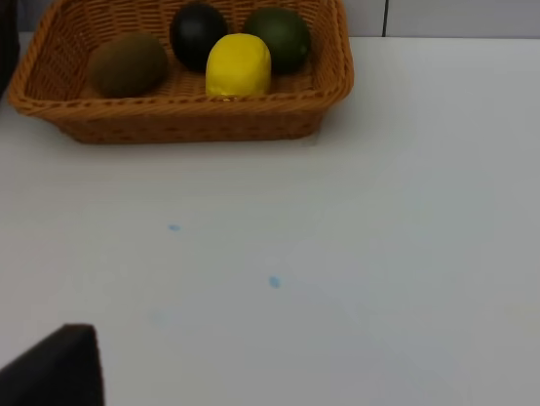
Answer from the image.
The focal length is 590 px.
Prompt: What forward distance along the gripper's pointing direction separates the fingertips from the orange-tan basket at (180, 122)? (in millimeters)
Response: 394 mm

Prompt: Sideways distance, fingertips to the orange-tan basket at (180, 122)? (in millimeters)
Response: left: 112 mm

